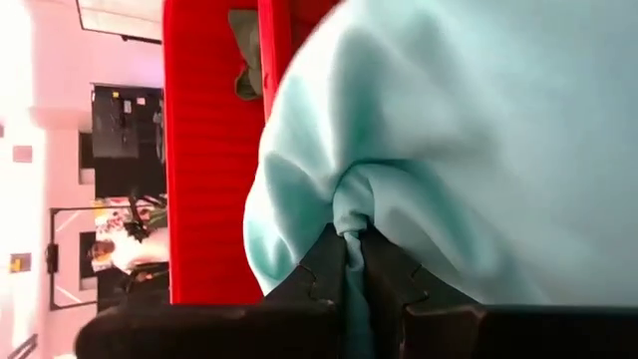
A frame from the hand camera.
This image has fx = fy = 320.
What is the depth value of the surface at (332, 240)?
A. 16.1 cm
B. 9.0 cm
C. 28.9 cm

B

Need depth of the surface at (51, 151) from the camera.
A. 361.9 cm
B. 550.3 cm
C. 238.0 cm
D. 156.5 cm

A

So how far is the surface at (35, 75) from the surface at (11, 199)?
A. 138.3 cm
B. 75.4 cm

A

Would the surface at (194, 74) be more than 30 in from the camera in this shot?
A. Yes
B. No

B

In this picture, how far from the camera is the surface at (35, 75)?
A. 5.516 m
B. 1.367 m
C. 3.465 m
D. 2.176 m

C

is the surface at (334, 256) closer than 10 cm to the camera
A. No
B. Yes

B

